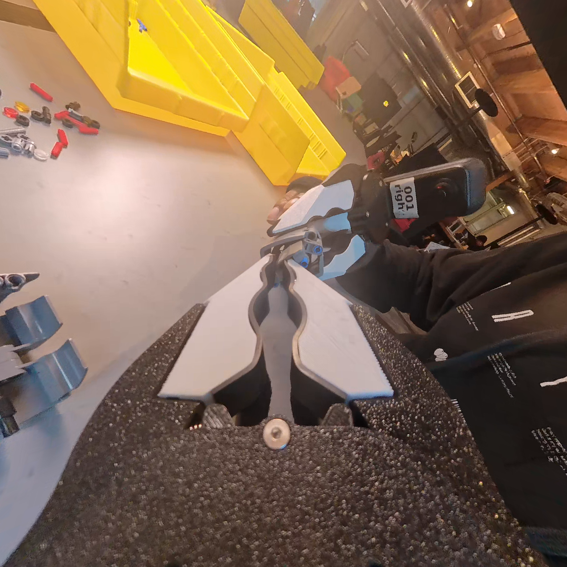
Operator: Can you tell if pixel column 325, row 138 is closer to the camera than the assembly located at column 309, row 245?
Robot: No.
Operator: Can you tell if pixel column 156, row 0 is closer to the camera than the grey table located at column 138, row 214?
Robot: No.
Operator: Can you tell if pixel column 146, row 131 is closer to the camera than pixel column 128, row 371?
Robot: No.
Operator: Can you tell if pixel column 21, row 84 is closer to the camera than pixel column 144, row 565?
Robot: No.
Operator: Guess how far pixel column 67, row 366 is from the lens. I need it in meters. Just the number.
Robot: 0.123
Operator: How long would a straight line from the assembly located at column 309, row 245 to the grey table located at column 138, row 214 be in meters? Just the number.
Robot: 0.166
